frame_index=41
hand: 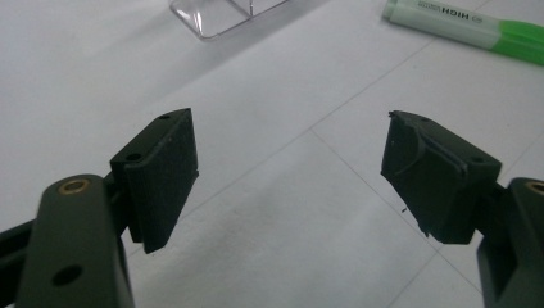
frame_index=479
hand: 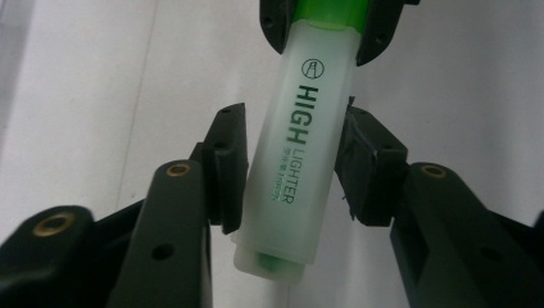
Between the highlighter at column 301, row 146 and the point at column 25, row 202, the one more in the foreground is the highlighter at column 301, row 146.
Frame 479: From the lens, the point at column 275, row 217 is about 73 mm away.
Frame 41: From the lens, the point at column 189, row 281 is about 127 mm away.
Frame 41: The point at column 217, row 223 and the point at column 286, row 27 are 156 mm apart.
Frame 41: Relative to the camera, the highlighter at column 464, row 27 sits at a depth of 204 mm.
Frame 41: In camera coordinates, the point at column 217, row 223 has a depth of 140 mm.
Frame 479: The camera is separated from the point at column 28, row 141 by 158 mm.
